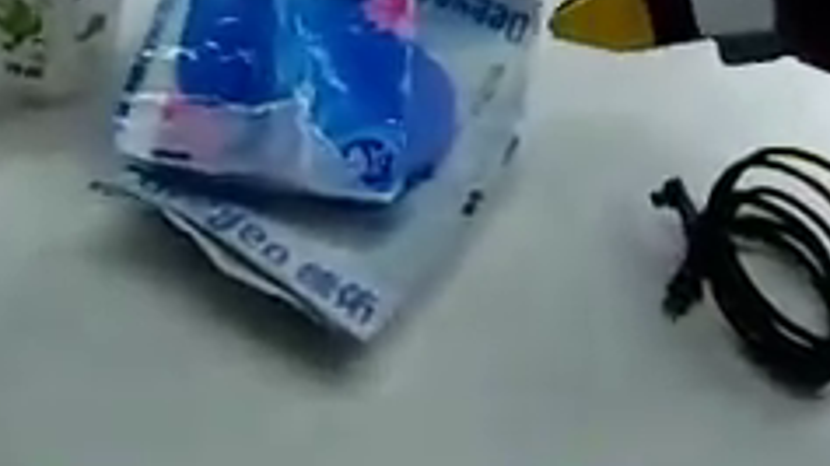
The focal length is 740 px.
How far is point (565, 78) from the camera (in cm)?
35.4
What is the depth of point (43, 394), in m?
0.203
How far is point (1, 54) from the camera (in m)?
0.261
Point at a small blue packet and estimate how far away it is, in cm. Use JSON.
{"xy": [281, 78], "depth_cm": 25.3}
